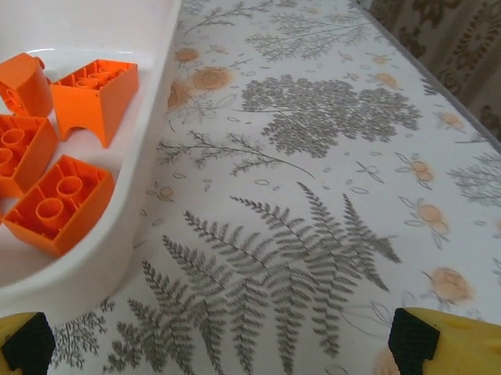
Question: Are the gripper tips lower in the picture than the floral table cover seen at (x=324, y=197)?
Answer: yes

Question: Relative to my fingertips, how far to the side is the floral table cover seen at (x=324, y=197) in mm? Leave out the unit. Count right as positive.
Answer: +64

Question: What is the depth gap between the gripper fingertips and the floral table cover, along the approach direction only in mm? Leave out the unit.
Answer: 120

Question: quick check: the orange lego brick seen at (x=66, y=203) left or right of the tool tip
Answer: left

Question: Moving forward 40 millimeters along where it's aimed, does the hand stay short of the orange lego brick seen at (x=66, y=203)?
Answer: yes

